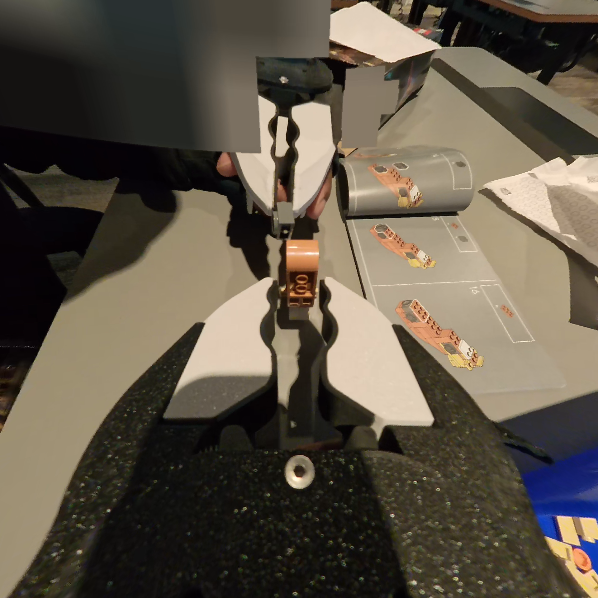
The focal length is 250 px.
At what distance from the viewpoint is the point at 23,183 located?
2.237ft

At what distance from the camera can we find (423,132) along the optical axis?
1.274 feet

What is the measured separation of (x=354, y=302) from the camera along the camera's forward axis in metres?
0.106

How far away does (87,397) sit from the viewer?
0.168m

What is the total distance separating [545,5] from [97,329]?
9.421 ft

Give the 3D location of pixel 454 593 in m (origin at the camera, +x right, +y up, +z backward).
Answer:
(0.023, -0.043, -0.037)

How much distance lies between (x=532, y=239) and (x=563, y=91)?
160.93 inches

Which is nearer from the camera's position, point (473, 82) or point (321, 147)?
point (321, 147)

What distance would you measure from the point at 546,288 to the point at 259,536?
0.299m

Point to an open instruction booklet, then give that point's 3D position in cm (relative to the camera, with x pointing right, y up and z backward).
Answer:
(437, 290), at (12.1, 0.7, -21.9)

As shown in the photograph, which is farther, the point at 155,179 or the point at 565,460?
the point at 155,179

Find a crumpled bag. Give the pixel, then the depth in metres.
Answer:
[550, 199], 0.276 metres

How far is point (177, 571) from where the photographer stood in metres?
0.038

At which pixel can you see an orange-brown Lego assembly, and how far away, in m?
(300, 275), 0.130 m

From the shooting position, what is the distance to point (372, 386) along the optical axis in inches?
2.82

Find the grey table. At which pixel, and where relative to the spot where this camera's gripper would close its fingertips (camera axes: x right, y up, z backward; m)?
(163, 290), offset (-0.118, -0.002, -0.074)

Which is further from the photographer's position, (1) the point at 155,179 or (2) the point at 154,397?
(1) the point at 155,179

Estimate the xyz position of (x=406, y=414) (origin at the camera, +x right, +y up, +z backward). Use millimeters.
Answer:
(28, -30, -65)

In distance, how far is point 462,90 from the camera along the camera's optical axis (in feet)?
1.593

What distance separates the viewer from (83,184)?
1.476 metres

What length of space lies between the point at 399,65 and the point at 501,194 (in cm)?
22.4
